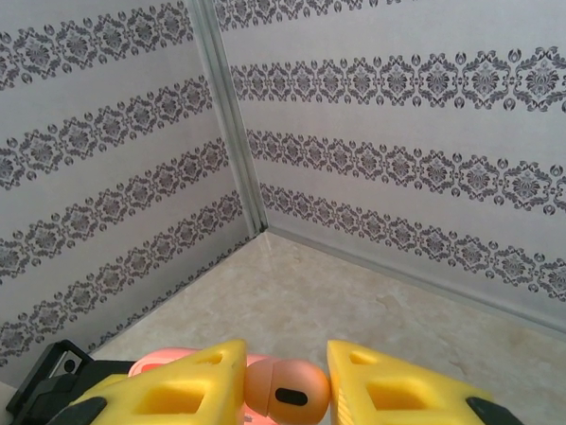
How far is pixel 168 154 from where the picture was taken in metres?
0.756

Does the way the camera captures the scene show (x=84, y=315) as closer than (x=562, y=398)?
No

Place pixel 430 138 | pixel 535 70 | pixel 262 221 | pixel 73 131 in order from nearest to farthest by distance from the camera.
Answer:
pixel 535 70, pixel 430 138, pixel 73 131, pixel 262 221

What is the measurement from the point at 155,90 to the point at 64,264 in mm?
359

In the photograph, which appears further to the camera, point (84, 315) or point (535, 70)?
point (84, 315)

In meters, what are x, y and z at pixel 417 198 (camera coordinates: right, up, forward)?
(0.221, 0.023, 0.606)

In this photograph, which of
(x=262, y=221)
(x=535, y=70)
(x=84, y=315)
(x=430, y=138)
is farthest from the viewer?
(x=262, y=221)

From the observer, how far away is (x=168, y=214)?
30.88 inches

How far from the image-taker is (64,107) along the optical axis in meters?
0.606

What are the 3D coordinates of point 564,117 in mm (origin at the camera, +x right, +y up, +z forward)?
(320, 108, 417)

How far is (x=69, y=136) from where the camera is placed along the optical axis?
2.037 ft

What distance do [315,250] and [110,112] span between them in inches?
18.72

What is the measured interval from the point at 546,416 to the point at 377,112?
45.5cm

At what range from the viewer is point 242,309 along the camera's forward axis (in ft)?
2.232

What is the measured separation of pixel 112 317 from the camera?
744 mm

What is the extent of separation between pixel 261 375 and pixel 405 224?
60.3 cm

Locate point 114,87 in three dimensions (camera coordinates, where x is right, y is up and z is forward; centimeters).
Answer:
(-29.4, 21.9, 65.4)

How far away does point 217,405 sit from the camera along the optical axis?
2.44 inches

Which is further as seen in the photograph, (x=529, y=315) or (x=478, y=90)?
(x=529, y=315)

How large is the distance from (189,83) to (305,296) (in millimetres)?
478

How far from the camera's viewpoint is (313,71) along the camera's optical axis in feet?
2.069

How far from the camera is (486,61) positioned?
44.5cm

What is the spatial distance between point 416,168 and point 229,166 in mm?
444
